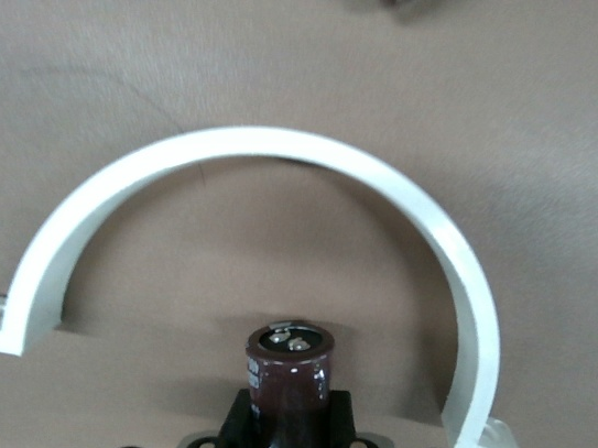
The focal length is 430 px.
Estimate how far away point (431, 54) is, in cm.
13.7
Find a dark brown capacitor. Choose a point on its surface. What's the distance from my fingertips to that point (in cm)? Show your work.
Where the fingertips would meet: at (292, 430), depth: about 16.4 cm
Dark brown capacitor: at (291, 424), depth: about 13.7 cm
Ahead = object depth - fingertip depth = 13.7 - 16.4 = -2.7 cm
Right of the fingertips: about 0.1 cm
Down from the fingertips: about -1.2 cm
Distance = sqrt(ahead^2 + right^2 + down^2) = sqrt((-2.7)^2 + 0.1^2 + (-1.2)^2) = 3.0 cm
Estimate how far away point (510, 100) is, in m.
0.142
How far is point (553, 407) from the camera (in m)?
0.173
